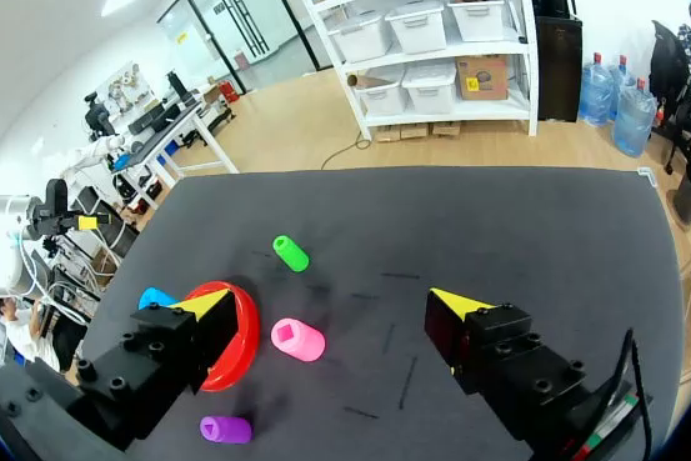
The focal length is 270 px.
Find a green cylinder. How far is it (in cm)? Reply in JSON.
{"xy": [293, 254], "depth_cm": 32.7}
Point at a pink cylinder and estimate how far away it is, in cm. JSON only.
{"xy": [295, 337], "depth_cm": 22.9}
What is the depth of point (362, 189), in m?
0.409
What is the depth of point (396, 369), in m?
0.221
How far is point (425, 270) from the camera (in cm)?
28.3
